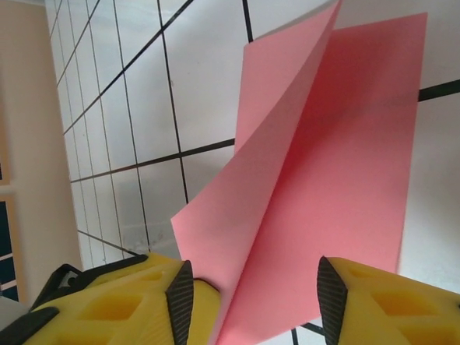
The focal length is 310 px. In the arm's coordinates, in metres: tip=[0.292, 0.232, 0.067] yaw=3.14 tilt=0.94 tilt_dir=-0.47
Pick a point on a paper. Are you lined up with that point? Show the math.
Paper: pixel (312, 187)
Spot straight below the gripper: (357, 235)
Error right in the image ≈ -0.022 m
Error up in the image ≈ 0.017 m
Image right, in the arm's axes = (cos(yaw), sin(yaw)) = (cos(3.14), sin(3.14)) = (-1.000, 0.002)
Image up, in the arm's axes = (-sin(yaw), cos(yaw)) = (-0.002, -1.000)
Move = error right × image right + error up × image up = -0.022 × (-1.000, 0.002) + 0.017 × (-0.002, -1.000) = (0.022, -0.017) m
New position = tip + move = (0.292, 0.232) + (0.022, -0.017) = (0.314, 0.215) m
Distance to move = √(0.022² + (-0.017)²) = 0.028 m
Lined up (within 0.02 m)? 0.028 ≥ 0.02, so no
